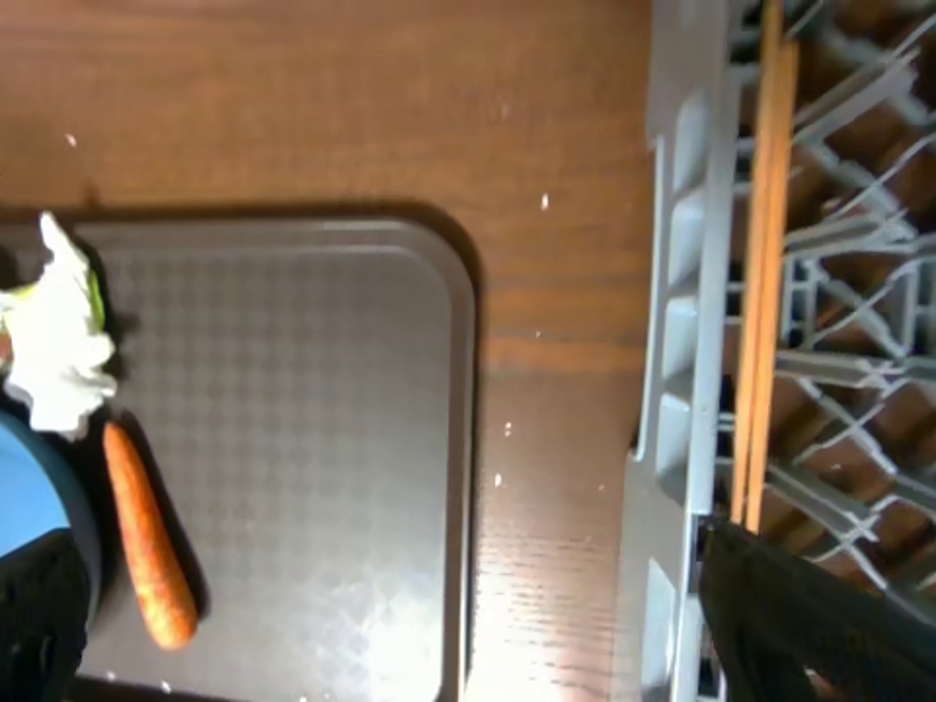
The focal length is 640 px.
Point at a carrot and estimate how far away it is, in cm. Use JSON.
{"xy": [143, 537], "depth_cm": 36.5}
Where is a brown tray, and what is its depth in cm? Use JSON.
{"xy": [289, 429], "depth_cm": 36.5}
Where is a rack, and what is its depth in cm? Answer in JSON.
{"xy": [892, 293], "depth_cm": 28.2}
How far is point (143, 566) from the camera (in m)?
0.36
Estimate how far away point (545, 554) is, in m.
0.34
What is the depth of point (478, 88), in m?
0.34
